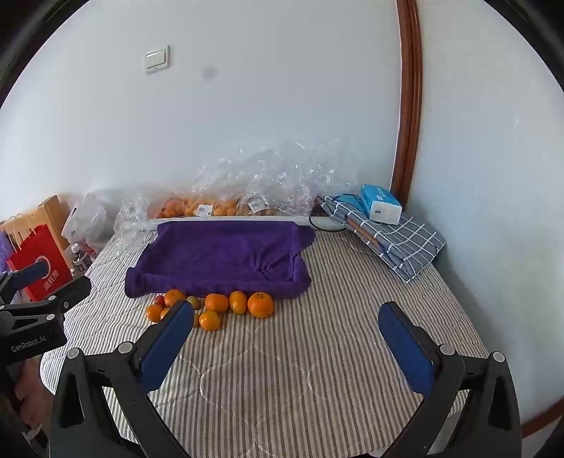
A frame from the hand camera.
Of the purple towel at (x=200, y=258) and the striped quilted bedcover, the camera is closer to the striped quilted bedcover.
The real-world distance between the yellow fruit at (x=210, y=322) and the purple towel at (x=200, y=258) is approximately 18.5 cm.
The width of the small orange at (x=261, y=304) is 4.2 cm.
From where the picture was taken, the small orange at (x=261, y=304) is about 32.9 cm away.
